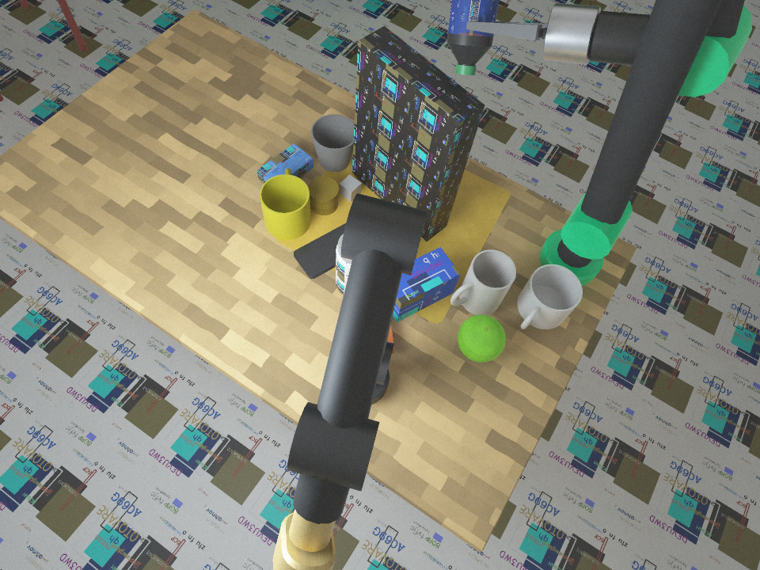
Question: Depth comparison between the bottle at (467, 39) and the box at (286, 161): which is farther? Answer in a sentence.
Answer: It would be the box.

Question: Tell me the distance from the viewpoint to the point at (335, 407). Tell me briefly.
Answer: Roughly 51.0 cm from the viewpoint.

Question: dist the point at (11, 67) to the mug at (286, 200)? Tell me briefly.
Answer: Straight line: 180.6 cm.

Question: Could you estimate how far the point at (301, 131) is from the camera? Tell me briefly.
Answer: 120.7 cm from the camera.

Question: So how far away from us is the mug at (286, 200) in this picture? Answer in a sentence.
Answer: Its depth is about 111.1 cm.

